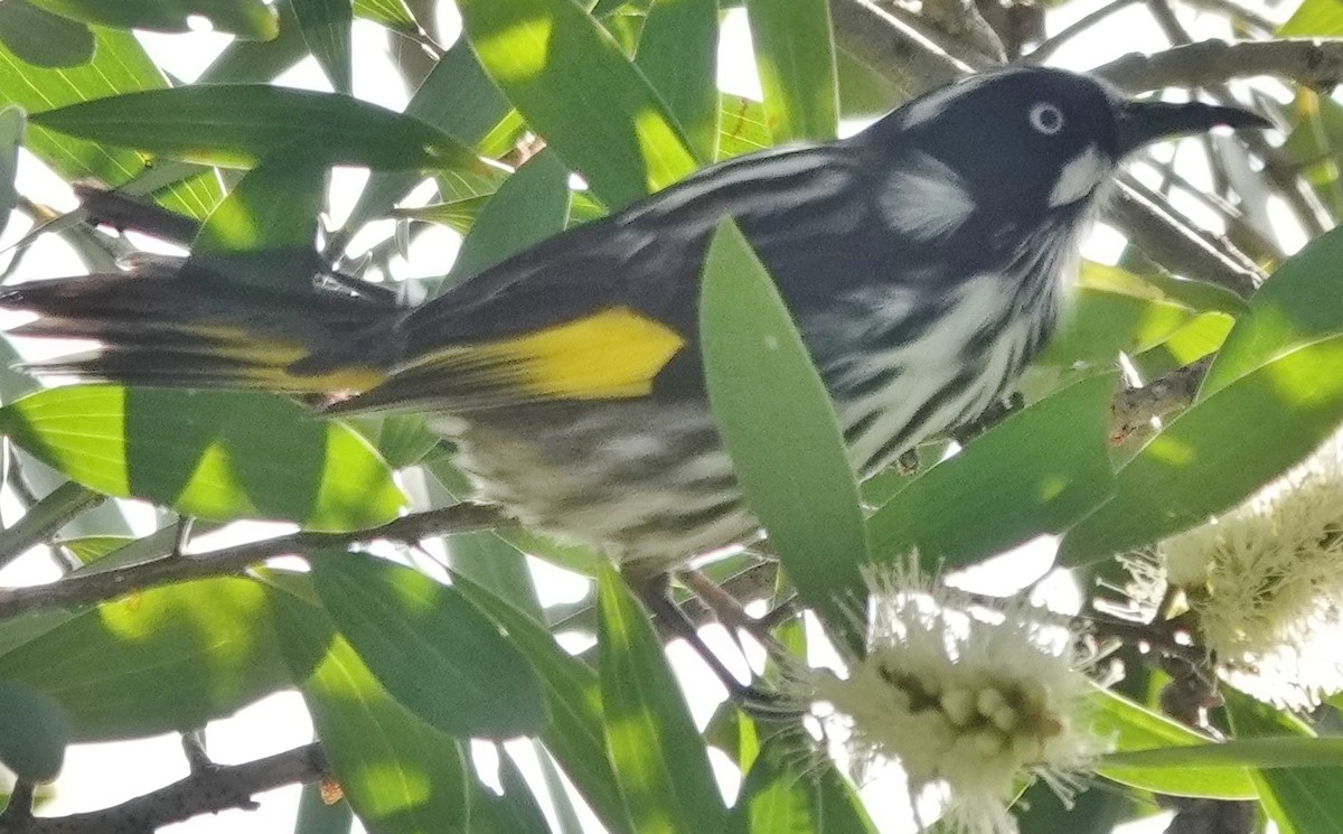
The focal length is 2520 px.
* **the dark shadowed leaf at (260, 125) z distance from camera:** 36 cm.
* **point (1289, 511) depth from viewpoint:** 32 cm.
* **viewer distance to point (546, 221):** 37 cm.
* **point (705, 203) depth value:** 37 cm.
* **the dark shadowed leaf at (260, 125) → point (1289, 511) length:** 15 cm.
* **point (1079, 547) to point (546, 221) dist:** 10 cm.
